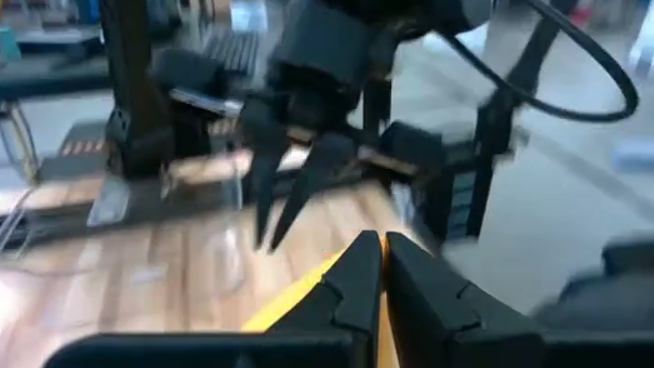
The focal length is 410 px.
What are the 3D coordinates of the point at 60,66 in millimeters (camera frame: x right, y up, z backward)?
(-528, 233, -817)

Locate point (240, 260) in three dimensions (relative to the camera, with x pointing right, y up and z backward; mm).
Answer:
(-113, -101, -542)

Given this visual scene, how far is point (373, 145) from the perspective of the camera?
0.859ft

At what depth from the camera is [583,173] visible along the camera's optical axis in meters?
2.269

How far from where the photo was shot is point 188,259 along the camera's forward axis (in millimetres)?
548

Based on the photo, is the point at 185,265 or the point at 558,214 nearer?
the point at 185,265

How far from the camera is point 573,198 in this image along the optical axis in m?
2.066

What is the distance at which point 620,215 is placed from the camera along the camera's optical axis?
6.330 feet

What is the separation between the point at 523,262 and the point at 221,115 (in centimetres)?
171.4

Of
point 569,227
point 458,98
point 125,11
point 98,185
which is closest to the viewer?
point 125,11

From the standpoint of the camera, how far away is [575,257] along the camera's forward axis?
1.695 m

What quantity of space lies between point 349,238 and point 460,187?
0.283 meters

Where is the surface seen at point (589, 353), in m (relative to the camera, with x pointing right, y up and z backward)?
(0.023, -0.015, -0.034)

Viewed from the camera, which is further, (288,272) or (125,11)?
(288,272)

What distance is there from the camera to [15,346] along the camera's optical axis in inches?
17.44

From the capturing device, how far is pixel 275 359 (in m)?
0.036

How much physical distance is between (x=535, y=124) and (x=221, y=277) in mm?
2904

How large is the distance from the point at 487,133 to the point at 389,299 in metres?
0.707

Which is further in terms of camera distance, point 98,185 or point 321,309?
point 98,185

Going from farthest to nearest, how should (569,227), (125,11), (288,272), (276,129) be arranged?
(569,227) → (288,272) → (125,11) → (276,129)

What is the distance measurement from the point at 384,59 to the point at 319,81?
0.144ft

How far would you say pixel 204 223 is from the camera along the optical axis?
2.008 feet

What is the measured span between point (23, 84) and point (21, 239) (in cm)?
37.3
